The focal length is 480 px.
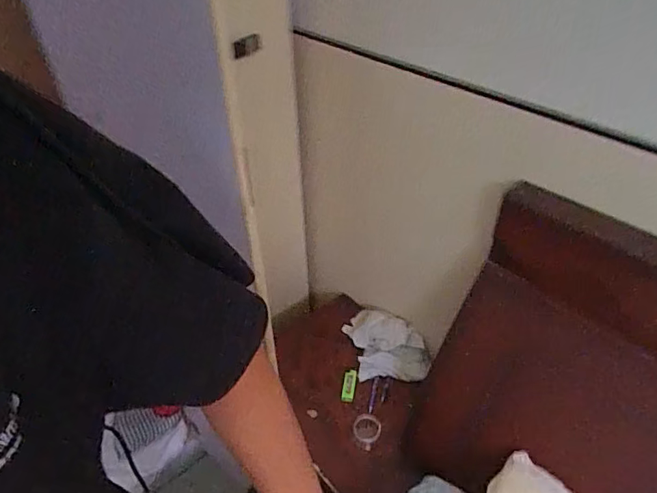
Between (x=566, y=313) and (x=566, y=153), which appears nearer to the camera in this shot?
(x=566, y=153)

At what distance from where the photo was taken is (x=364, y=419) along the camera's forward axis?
0.924 meters

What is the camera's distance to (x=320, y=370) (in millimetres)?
1057

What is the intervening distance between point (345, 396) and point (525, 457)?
0.402m

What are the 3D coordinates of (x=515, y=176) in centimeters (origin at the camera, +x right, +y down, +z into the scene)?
(27.8, -10.4, 71.6)

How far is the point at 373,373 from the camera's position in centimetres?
102.7

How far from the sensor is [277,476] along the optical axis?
0.418 metres

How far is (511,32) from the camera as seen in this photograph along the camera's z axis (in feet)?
1.545

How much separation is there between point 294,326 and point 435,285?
348 millimetres

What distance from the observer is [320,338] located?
111.4 centimetres

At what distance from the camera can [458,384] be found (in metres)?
0.889

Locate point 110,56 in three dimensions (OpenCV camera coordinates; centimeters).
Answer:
(-20.9, -18.3, 46.4)

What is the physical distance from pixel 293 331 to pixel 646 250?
2.429ft

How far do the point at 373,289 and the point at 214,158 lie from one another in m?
0.668

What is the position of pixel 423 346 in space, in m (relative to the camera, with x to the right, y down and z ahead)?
(0.201, 0.213, 1.024)

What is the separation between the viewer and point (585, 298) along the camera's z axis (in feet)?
2.319

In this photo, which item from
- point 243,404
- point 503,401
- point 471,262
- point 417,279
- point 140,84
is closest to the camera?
point 243,404

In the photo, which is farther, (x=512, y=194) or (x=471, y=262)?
(x=471, y=262)

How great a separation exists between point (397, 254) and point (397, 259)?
0.046 feet

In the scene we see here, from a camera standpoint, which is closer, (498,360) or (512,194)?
(512,194)

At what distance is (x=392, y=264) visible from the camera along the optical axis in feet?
3.441

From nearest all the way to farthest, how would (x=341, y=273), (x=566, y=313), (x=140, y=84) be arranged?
(x=140, y=84)
(x=566, y=313)
(x=341, y=273)

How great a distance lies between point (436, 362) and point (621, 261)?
39.8 centimetres
